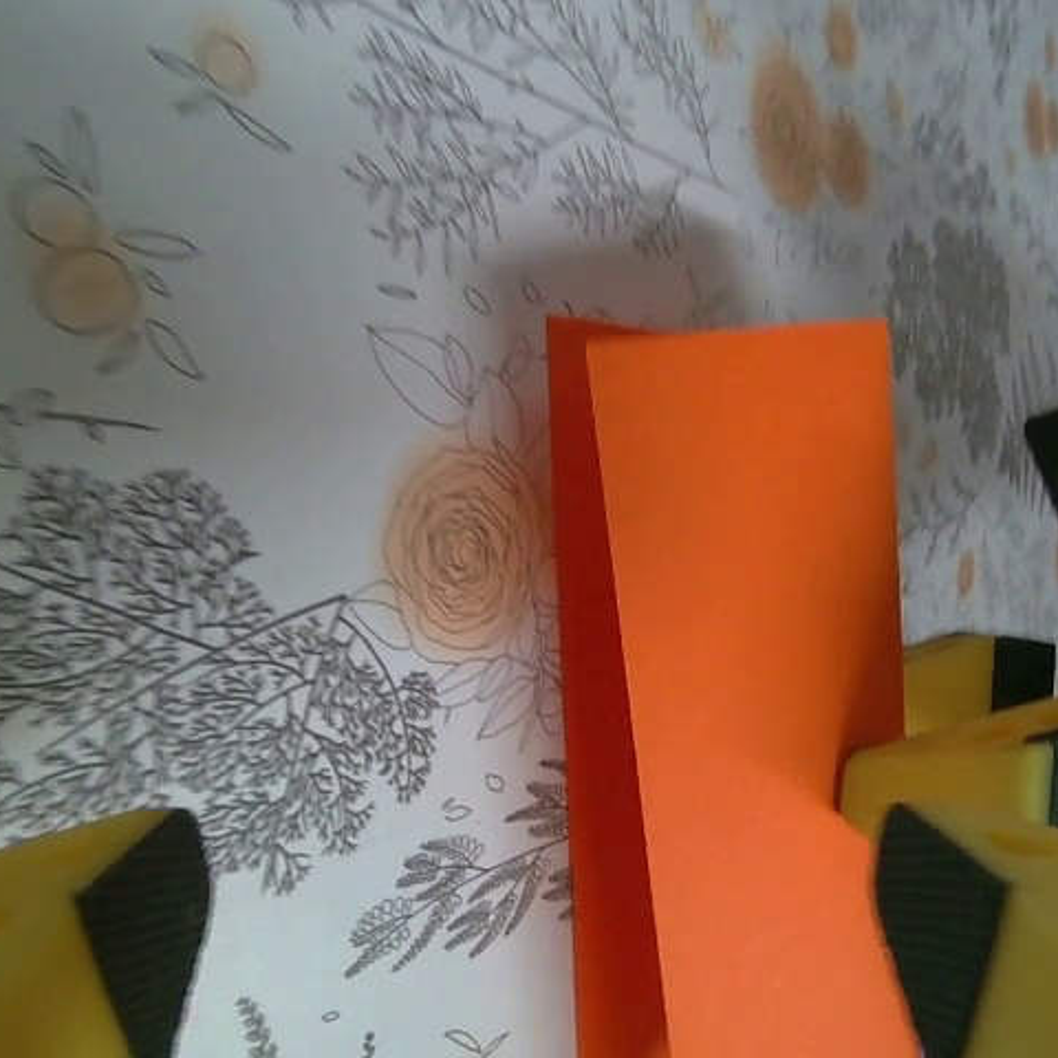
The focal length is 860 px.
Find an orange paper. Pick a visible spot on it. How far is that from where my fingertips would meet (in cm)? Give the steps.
Where the fingertips would meet: at (539, 844), depth ~ 9.4 cm
Orange paper: at (728, 527), depth ~ 16.4 cm
Forward = object depth - fingertip depth = 16.4 - 9.4 = 7.0 cm
Right of the fingertips ~ 3.7 cm
Down from the fingertips ~ -3.5 cm
Distance = sqrt(forward**2 + right**2 + down**2) = sqrt(7.0**2 + 3.7**2 + (-3.5)**2) = 8.7 cm
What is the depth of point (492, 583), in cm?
16.9
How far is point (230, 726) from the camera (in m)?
0.130
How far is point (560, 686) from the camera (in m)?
0.183
